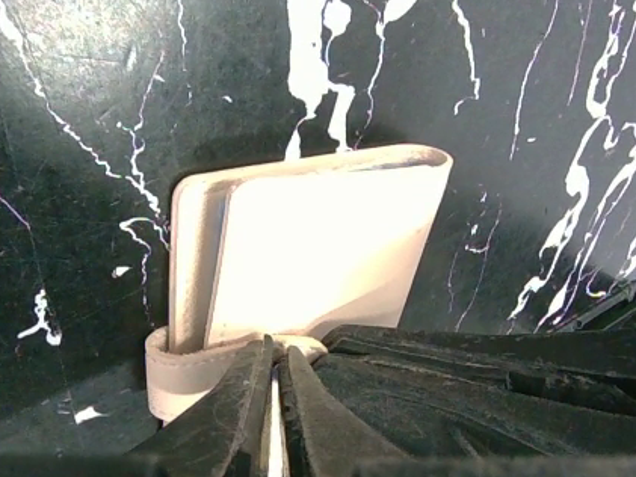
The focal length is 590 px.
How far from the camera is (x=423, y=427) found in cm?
13.4

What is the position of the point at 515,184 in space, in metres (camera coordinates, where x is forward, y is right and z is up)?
(0.223, 0.072, 0.019)

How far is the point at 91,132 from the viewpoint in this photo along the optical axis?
110mm

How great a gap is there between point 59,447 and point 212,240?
6.8 centimetres

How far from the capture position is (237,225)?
13.0cm

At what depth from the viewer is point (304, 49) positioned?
13.2cm

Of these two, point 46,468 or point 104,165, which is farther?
point 104,165

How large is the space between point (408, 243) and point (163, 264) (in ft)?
0.222

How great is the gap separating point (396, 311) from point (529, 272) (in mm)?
118

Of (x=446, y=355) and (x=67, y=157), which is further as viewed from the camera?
(x=446, y=355)

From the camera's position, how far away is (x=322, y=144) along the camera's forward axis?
0.150 metres

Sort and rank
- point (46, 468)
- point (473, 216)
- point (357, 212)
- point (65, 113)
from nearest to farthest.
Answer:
point (46, 468)
point (65, 113)
point (357, 212)
point (473, 216)

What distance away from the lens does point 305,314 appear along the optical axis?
0.155 metres

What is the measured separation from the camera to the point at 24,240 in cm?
11.1

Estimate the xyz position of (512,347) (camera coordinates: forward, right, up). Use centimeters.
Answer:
(13.9, 4.5, -2.6)

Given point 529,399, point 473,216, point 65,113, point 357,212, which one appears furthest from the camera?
point 473,216

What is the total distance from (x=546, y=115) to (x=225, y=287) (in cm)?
13.5

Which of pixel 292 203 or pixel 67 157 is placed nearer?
pixel 67 157

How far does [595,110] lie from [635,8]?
0.037 meters

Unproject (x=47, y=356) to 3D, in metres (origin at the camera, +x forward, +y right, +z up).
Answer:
(0.128, -0.061, -0.027)

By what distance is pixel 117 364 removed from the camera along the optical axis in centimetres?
14.2

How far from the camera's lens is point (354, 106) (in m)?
0.150

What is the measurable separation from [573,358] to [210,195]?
0.290ft
